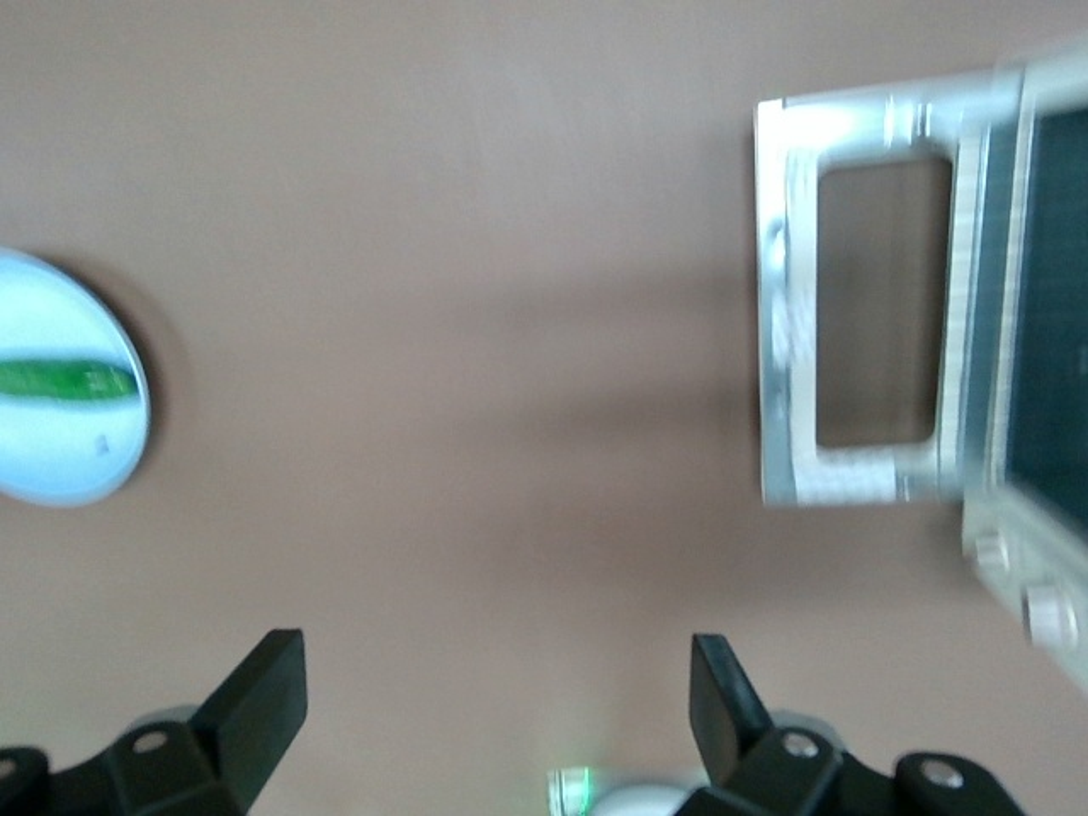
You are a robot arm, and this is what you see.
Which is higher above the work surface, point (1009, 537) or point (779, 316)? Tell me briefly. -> It's point (1009, 537).
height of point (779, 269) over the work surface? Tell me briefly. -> It's 35 mm up.
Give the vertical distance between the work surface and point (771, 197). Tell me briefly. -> Its height is 33 mm.
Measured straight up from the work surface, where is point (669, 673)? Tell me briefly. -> Its height is 0 mm.
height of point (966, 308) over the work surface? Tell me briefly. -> It's 29 mm up.
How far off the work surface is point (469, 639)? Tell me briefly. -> It's 0 mm up.
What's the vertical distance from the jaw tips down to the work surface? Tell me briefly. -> The tips are 397 mm up.
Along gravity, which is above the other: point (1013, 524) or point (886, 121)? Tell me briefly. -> It's point (1013, 524).
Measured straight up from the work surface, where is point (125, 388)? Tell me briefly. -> Its height is 16 mm.
